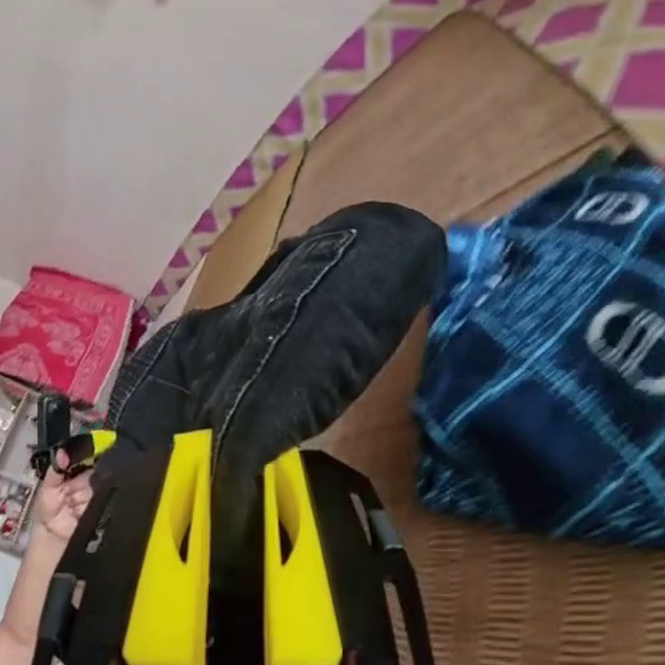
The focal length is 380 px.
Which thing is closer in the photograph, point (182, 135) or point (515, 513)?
point (515, 513)

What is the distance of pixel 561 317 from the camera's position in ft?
0.998

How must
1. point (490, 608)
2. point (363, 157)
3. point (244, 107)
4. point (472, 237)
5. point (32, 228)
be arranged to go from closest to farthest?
1. point (490, 608)
2. point (472, 237)
3. point (363, 157)
4. point (244, 107)
5. point (32, 228)

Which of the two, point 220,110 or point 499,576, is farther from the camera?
point 220,110

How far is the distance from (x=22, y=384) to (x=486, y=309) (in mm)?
3481

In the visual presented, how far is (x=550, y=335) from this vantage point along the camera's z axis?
304 mm

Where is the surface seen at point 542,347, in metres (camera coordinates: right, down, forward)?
(0.177, 0.004, 0.304)

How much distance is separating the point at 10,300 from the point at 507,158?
13.517 ft

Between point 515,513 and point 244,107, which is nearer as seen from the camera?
point 515,513

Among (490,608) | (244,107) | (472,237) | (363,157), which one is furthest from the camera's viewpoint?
(244,107)

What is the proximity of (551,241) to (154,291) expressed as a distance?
3151 millimetres

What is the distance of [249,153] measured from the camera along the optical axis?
1.988 meters

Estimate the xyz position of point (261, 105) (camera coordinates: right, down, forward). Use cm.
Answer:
(-28.7, -115.8, 176.9)

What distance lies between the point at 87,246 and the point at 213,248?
3.845 ft

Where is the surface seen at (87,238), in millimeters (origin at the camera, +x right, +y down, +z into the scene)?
(-1824, -832, 2553)

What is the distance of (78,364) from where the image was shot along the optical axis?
8.642 ft

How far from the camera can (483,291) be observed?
38.8 centimetres

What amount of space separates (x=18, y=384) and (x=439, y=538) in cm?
349.4

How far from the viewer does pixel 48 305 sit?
269.7 cm

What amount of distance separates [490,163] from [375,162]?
1.526 feet

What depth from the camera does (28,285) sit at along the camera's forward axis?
8.791 ft

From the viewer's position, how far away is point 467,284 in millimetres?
411

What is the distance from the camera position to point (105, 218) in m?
2.402
